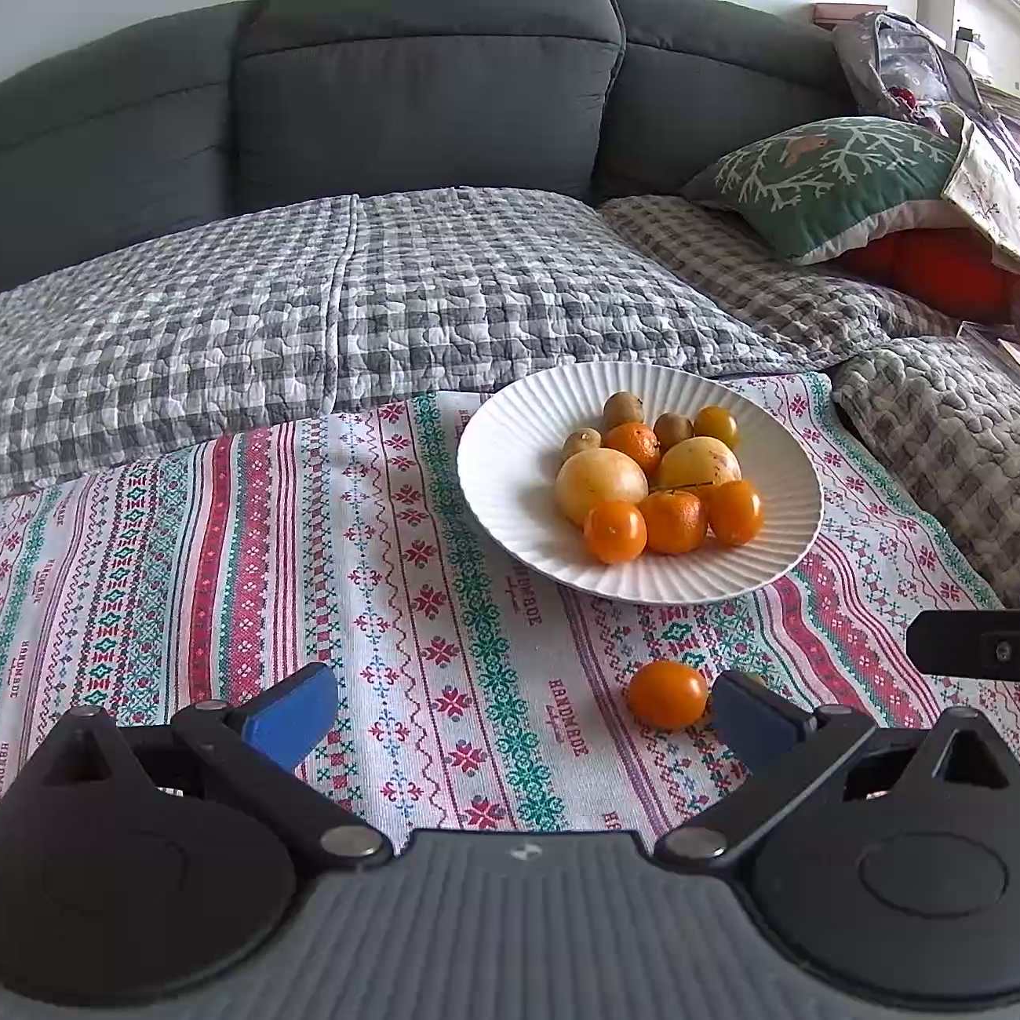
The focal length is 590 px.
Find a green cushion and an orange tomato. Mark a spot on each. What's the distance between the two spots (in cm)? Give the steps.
Green cushion: at (823, 189), depth ≈ 46.6 cm
Orange tomato: at (613, 526), depth ≈ 27.3 cm
Offset across the image ≈ 44.1 cm
Depth offset = 46.6 − 27.3 = 19.3 cm
Straight-line distance = √(offset across the image² + depth offset²) = √(44.1² + 19.3²) = 48.1 cm
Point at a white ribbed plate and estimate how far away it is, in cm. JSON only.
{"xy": [509, 448], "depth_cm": 34.7}
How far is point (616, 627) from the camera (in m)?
0.284
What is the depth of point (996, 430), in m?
0.335
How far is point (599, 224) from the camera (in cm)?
68.6
